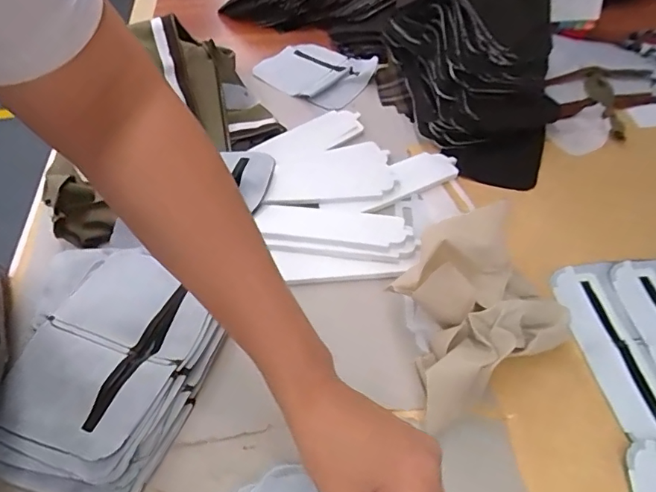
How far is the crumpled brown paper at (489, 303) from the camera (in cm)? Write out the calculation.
Edge pixels: (409, 416), (568, 327)
True size ≈ 16.6 cm
Size in pixels = √((568 - 409)² + (416 - 327)²) = 182 px
Focal length ≈ 500 px
Depth = focal length × true size / size in pixels = 500 × 16.6 / 182 = 45.6 cm
